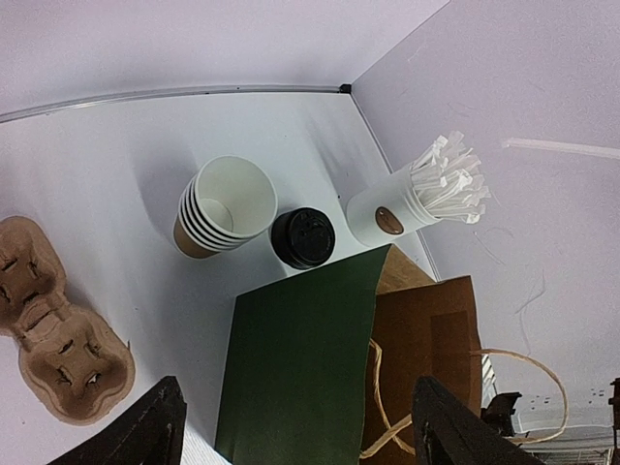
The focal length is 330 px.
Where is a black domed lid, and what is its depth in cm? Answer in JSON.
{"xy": [302, 237], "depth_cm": 46.9}
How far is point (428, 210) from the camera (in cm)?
47.0
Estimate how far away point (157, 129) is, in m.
0.44
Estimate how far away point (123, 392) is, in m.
0.25
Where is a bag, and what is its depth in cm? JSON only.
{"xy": [295, 368], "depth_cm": 23.9}
